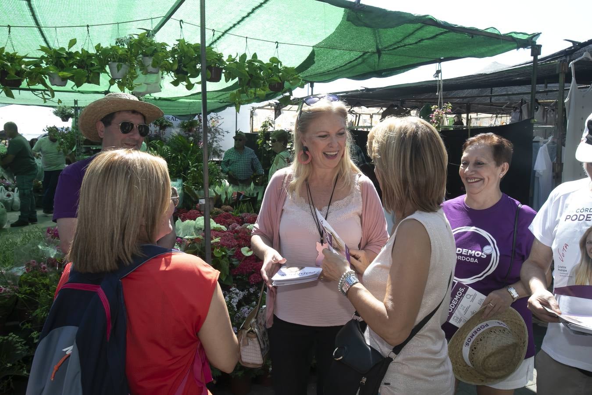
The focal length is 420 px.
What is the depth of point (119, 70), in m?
3.381
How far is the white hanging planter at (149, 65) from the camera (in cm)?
329.1
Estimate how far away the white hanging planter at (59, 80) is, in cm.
345.3
